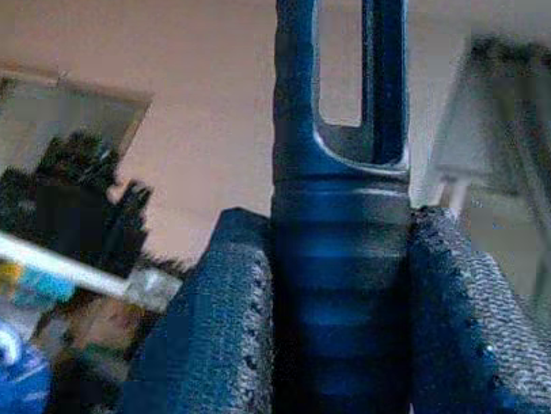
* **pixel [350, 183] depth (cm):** 8
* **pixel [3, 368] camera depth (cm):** 90
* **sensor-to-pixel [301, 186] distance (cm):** 8
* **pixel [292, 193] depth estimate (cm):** 8
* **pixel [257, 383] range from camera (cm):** 6
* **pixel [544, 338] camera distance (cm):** 6
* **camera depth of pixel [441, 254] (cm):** 8
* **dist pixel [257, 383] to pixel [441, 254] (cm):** 3
